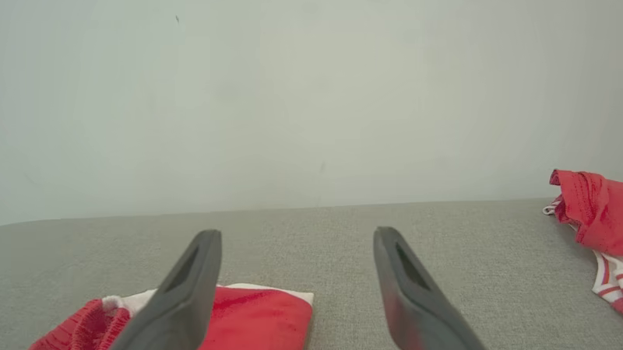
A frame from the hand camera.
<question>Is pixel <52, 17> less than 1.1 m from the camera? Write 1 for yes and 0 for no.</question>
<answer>1</answer>
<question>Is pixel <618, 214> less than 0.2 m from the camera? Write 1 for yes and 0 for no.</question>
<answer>0</answer>
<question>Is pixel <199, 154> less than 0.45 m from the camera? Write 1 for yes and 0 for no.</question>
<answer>0</answer>
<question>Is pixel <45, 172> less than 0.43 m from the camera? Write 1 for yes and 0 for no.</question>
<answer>0</answer>
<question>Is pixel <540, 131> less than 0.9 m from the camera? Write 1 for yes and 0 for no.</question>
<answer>1</answer>
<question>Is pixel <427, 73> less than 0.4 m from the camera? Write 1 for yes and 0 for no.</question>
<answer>0</answer>
